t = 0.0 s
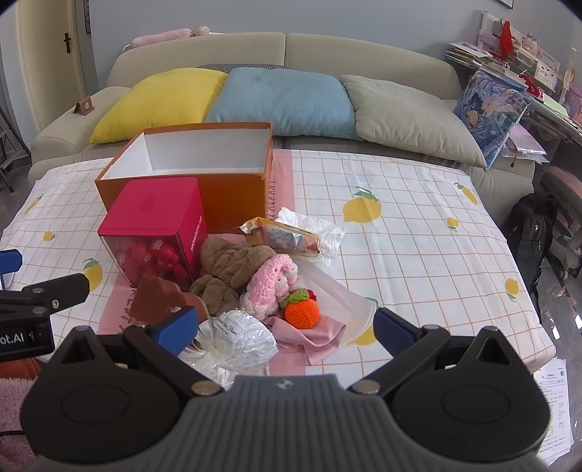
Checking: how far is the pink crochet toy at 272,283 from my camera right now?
28.4 centimetres
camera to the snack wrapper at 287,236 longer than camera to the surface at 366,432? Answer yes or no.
yes
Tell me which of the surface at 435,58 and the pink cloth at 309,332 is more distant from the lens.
the surface at 435,58
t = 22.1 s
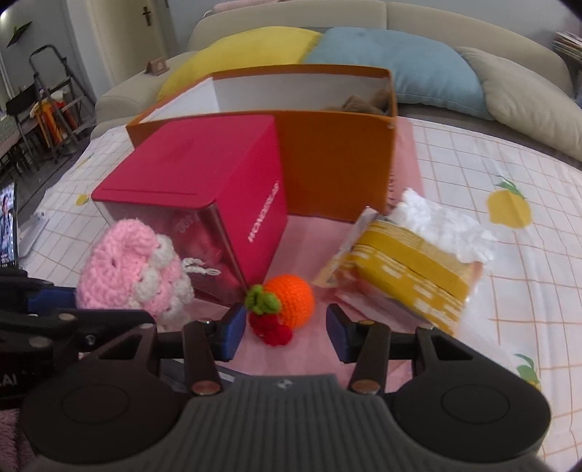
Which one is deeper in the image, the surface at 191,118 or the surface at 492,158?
the surface at 492,158
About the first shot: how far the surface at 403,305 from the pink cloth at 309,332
15.7 centimetres
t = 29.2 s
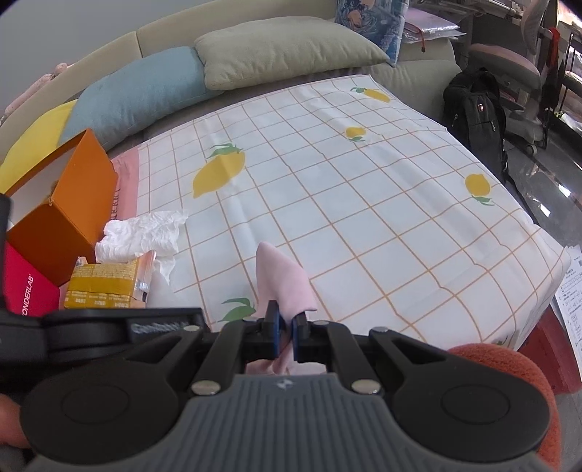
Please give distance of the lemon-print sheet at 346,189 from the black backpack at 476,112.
63.2 centimetres
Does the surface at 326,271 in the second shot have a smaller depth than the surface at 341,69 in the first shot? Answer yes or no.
yes
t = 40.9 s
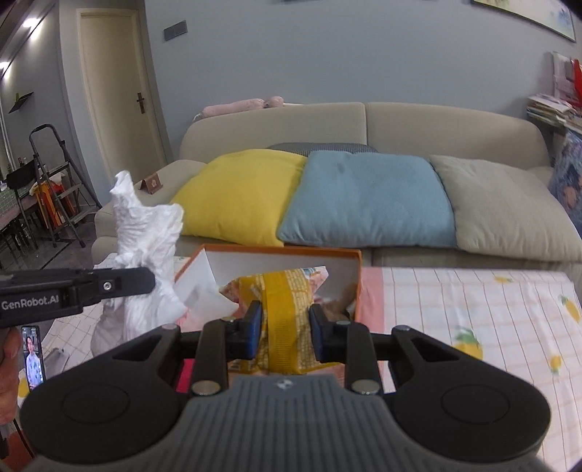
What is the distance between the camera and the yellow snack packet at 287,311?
12.7 centimetres
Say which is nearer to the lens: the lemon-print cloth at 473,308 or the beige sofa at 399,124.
the lemon-print cloth
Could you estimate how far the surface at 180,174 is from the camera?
112.9 centimetres
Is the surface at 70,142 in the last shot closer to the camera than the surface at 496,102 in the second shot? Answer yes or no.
no
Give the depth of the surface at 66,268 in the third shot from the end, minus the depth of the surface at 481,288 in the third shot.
8.9 centimetres
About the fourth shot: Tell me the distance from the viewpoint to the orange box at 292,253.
45.4 centimetres
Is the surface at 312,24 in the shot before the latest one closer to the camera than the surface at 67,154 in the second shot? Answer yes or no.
yes
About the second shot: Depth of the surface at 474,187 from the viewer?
29.1 centimetres
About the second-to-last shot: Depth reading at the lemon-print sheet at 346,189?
29.9 centimetres
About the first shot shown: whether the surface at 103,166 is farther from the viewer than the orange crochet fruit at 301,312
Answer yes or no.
yes
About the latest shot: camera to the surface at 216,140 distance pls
126.7 centimetres
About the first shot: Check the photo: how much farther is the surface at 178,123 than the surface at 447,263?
21.4 centimetres
